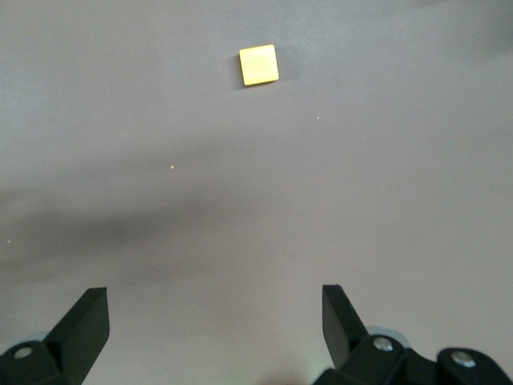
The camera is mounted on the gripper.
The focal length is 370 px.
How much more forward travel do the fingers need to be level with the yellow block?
Around 37.3 centimeters forward.
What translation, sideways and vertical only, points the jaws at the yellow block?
Shift it 4.2 centimeters to the right and 15.9 centimeters up.
